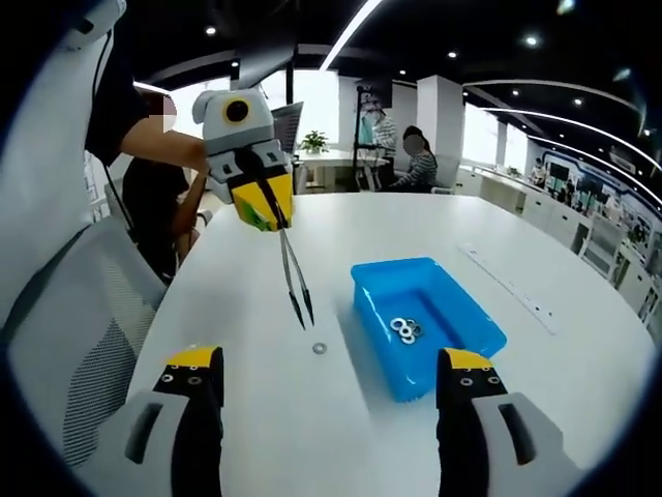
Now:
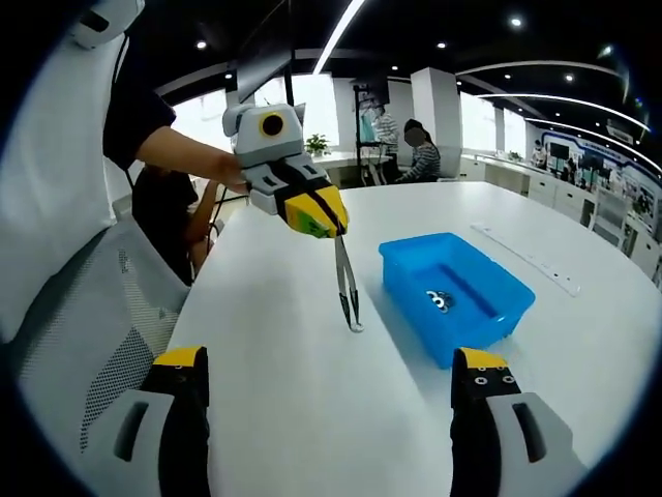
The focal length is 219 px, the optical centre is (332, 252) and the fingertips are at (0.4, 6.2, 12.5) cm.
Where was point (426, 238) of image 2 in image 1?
[403, 262]
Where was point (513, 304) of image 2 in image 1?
[483, 344]
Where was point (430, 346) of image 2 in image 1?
[390, 378]
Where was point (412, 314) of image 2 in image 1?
[376, 342]
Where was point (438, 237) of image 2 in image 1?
[415, 262]
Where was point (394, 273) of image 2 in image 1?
[363, 298]
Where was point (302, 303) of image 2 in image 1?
[269, 312]
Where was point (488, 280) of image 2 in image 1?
[461, 313]
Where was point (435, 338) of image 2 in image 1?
[394, 372]
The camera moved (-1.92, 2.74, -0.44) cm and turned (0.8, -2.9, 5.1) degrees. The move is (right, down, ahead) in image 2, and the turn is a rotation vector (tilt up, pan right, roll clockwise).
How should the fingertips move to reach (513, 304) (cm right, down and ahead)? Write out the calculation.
In image 1: (483, 344)
Lens distortion: too large to triangulate
Depth by eye ≈ 17.3 cm
Right of the camera ≈ 19.8 cm
Down from the camera ≈ 5.7 cm
From the fingertips = (right, down, depth) - fingertips = (19.8, 5.7, 17.3) - (0.4, 6.2, 12.5) = (19.4, -0.5, 4.8) cm
Between the fingers? no
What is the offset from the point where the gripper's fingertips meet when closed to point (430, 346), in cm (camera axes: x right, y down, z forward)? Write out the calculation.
In image 1: (390, 378)
Lens distortion: too large to triangulate
Depth by eye ≈ 17.8 cm
Right of the camera ≈ 9.3 cm
Down from the camera ≈ 8.9 cm
From the fingertips = (right, down, depth) - fingertips = (9.3, 8.9, 17.8) - (0.4, 6.2, 12.5) = (8.9, 2.7, 5.3) cm
Between the fingers? no
